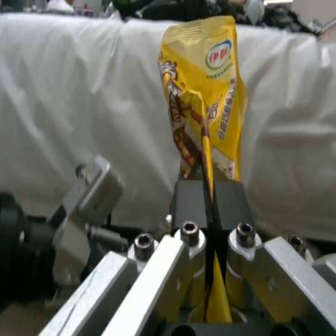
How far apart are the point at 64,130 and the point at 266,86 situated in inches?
11.84

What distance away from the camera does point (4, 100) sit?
1.224ft

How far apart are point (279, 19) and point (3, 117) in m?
0.927

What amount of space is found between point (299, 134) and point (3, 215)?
0.334 metres

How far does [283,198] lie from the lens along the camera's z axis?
323mm

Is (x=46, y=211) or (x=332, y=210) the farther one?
(x=46, y=211)

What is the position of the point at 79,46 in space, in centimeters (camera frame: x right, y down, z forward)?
(-13.0, -13.4, 34.3)

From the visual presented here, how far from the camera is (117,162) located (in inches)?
13.96

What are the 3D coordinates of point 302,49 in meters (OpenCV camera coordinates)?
(0.177, -0.117, 0.285)

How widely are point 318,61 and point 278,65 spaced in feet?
0.169

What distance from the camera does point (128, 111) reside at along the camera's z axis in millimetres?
336

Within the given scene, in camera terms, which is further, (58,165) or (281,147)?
(58,165)

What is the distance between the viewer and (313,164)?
11.52 inches

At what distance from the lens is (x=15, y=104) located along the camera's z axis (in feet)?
1.214

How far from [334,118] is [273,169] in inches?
3.51

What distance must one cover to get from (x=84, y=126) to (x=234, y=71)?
0.888 feet

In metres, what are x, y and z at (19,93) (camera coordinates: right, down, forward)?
(-0.229, -0.086, 0.366)

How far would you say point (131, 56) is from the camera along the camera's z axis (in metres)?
0.329

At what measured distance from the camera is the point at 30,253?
213mm

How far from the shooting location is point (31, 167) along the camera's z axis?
15.47 inches
